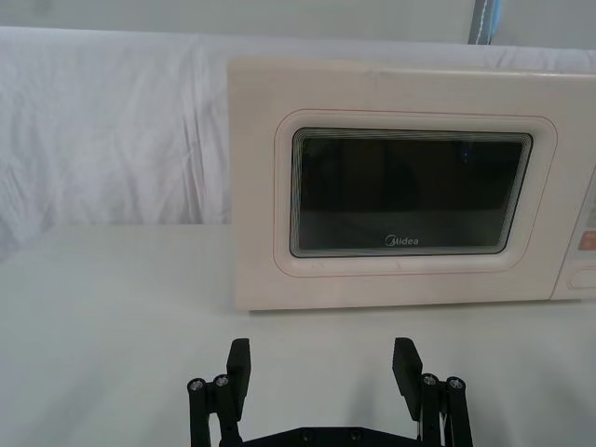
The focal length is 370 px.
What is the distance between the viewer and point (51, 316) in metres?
0.402

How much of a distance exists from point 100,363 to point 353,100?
0.331m

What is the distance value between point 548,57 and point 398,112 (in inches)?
21.42

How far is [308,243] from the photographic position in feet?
1.187

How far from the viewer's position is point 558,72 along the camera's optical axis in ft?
1.060

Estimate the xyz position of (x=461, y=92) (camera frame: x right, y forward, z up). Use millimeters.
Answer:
(137, 314, 113)

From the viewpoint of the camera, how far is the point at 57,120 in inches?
24.50

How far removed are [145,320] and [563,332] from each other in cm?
44.3

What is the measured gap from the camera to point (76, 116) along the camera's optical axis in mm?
623

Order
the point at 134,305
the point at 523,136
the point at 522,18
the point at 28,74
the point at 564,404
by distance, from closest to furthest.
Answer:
the point at 564,404 → the point at 523,136 → the point at 134,305 → the point at 28,74 → the point at 522,18

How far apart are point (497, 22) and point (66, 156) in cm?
96.4

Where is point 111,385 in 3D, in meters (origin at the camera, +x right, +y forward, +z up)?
(-0.165, 0.319, -0.140)

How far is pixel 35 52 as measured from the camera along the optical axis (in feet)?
1.917

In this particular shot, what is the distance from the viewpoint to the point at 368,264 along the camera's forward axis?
376 mm

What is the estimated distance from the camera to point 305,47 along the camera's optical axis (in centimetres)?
61.6

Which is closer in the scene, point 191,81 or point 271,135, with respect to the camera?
point 271,135

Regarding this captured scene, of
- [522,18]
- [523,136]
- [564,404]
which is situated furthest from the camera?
[522,18]

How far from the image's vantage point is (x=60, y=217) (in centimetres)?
68.2

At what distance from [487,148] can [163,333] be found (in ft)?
1.206

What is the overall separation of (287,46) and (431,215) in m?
0.411

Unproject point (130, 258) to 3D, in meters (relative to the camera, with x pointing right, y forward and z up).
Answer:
(-0.242, 0.523, -0.048)

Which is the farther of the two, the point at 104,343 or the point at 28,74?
the point at 28,74
